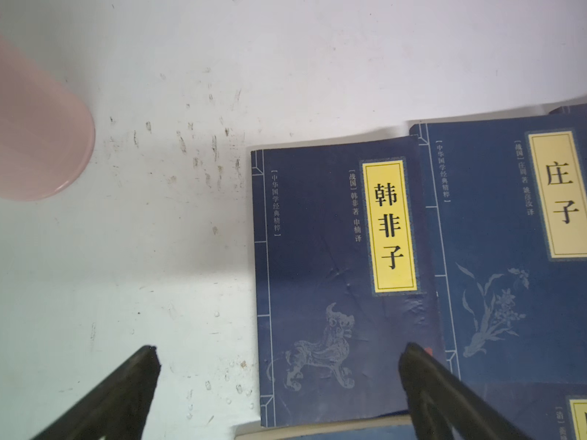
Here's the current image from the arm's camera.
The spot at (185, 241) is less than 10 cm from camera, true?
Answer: no
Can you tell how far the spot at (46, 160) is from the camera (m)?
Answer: approx. 0.156 m
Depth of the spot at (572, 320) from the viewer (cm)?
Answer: approx. 18.5 cm
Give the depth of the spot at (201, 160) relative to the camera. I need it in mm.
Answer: approx. 195 mm
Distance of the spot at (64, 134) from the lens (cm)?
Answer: approx. 16.1 cm
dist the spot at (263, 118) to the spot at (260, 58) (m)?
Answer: approx. 0.054 m
